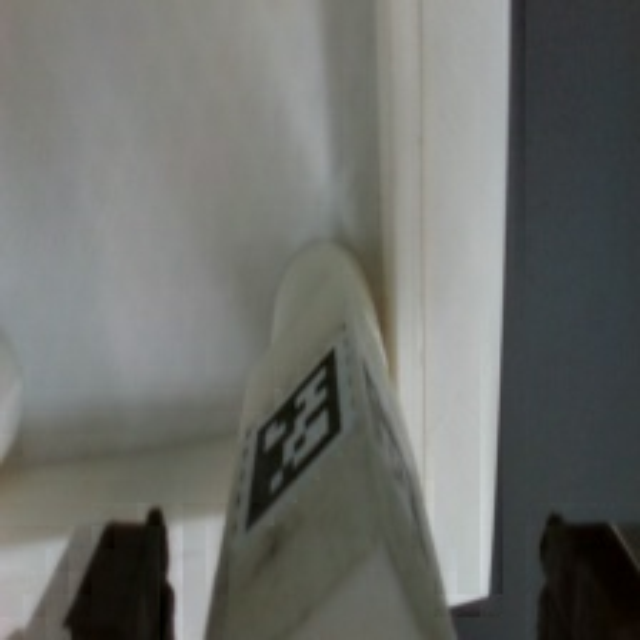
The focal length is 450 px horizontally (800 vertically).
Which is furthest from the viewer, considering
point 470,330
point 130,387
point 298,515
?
point 130,387

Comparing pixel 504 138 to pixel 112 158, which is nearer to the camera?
pixel 504 138

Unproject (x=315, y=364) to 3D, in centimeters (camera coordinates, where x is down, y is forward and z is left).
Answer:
(0.6, 9.6, 0.2)

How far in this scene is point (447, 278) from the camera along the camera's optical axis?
116mm

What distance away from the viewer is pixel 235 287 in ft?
0.466

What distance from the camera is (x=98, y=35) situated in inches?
4.97

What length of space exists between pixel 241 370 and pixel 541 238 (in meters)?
0.099

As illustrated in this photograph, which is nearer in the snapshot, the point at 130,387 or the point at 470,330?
the point at 470,330

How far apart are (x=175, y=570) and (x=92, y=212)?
65 mm

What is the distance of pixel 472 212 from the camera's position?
113 mm

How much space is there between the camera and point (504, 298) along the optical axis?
0.488 feet

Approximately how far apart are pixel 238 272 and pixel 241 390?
22mm

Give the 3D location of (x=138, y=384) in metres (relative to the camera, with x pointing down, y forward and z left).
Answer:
(0.013, 0.147, 0.060)

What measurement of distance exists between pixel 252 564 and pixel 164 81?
3.56 inches

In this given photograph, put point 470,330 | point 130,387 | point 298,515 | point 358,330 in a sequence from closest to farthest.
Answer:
point 298,515 → point 358,330 → point 470,330 → point 130,387

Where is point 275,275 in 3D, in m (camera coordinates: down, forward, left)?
(-0.007, 0.141, 0.015)

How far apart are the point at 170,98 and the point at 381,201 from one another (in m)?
0.064

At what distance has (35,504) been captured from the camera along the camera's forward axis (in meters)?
0.141

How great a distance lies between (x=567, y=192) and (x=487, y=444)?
54 millimetres

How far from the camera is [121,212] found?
0.447 ft

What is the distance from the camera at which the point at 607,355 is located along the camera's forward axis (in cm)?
15.4

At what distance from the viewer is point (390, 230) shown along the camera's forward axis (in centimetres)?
11.9

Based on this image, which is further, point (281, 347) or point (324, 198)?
point (324, 198)
